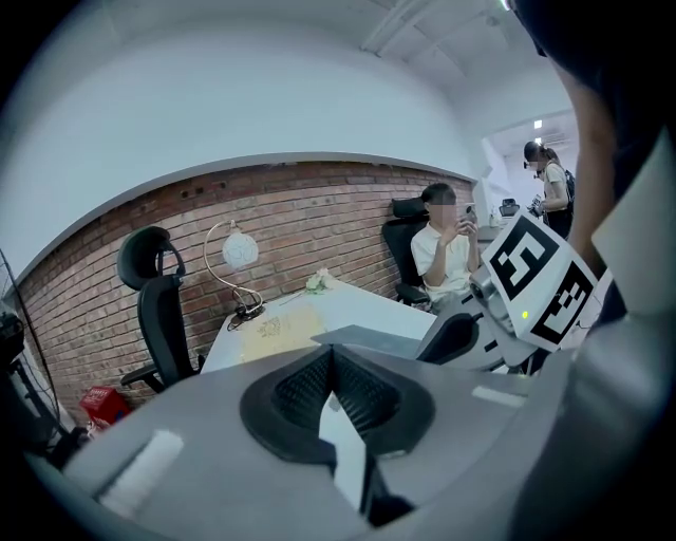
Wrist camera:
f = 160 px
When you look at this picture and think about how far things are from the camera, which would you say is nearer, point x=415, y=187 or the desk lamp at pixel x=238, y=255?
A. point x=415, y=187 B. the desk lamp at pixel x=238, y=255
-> B.
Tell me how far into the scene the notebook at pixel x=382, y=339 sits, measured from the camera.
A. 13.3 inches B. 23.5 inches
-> A.
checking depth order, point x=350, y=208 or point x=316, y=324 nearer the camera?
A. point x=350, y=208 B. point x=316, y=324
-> B.
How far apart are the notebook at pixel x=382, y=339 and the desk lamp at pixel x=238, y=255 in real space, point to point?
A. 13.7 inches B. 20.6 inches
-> B.
